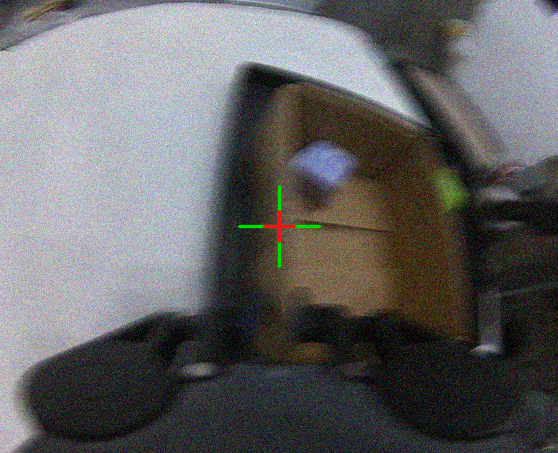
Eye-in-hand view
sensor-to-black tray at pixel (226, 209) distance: 23.3 cm
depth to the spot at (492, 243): 64.2 cm
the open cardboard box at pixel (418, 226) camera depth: 21.6 cm
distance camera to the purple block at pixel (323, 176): 21.4 cm
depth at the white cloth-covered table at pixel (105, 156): 20.6 cm
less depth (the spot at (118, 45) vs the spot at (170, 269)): the spot at (170, 269)
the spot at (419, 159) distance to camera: 21.9 cm
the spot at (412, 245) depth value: 22.0 cm
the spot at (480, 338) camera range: 29.8 cm
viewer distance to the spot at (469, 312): 33.1 cm
